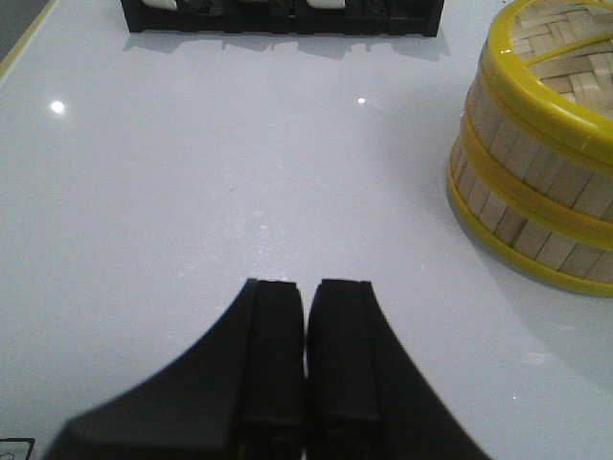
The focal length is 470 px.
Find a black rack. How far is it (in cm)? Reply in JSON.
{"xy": [233, 16], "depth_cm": 60.2}
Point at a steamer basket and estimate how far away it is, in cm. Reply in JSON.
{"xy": [531, 172], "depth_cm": 32.6}
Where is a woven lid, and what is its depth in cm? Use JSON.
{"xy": [548, 52], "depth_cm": 32.3}
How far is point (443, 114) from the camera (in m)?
0.513
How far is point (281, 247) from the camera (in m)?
0.389
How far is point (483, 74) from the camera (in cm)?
35.3
